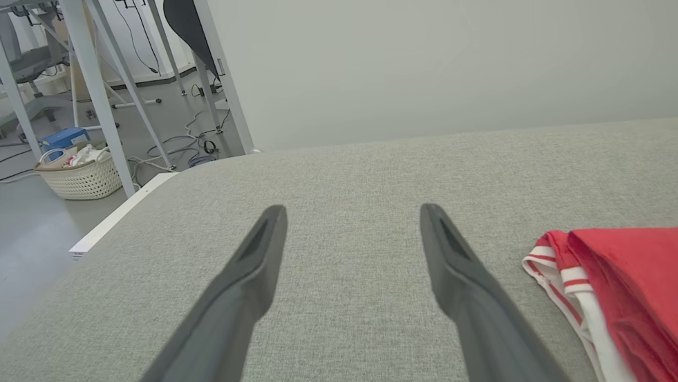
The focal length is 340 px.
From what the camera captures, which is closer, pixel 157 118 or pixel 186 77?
pixel 157 118

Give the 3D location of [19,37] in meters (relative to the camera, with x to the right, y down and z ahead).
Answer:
(-2.100, -1.006, 2.117)

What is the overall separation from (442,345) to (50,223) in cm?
162.7

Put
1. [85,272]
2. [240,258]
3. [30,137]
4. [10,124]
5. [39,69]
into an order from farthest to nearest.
1. [10,124]
2. [39,69]
3. [30,137]
4. [85,272]
5. [240,258]

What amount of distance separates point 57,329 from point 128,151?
1.707 metres

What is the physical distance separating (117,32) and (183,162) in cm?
148.9

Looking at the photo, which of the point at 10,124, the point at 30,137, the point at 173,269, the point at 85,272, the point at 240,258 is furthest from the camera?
the point at 10,124

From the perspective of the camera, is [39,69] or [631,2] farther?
[39,69]

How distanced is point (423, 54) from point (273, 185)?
404 millimetres

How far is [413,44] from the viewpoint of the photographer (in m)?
0.615

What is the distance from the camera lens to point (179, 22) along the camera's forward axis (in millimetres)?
1242

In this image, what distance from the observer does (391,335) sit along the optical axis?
21.9cm

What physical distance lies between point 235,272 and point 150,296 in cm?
26.0

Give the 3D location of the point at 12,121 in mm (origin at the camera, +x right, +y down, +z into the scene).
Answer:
(-2630, -561, 2619)

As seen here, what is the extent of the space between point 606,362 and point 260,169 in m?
0.399

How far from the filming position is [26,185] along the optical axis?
1.669m

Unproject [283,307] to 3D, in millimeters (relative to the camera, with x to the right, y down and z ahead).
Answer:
(-41, 87, 251)

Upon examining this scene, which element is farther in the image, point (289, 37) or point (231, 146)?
point (231, 146)

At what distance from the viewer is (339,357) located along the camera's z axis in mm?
214

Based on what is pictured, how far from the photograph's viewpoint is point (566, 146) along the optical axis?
1.233 ft

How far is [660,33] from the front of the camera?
523 mm

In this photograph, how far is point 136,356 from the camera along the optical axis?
0.785 ft

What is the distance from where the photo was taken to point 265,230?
0.093m
